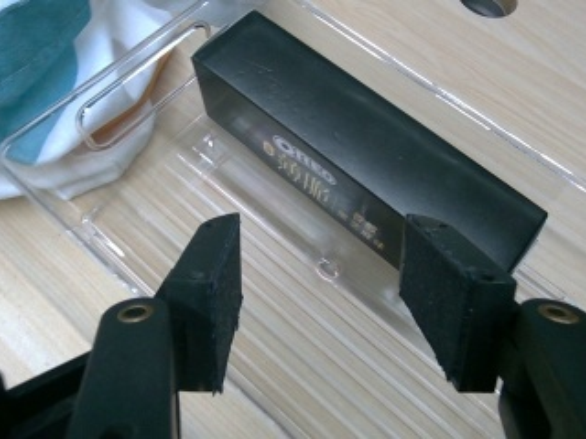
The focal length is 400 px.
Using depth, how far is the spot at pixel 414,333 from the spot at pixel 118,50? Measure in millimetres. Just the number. 226
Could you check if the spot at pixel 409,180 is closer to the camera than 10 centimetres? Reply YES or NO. NO
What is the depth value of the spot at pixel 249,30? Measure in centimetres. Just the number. 21.1
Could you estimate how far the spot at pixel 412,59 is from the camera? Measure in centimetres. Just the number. 29.4
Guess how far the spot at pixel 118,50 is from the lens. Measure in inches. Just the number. 8.6
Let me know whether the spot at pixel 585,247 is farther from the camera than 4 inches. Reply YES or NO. YES
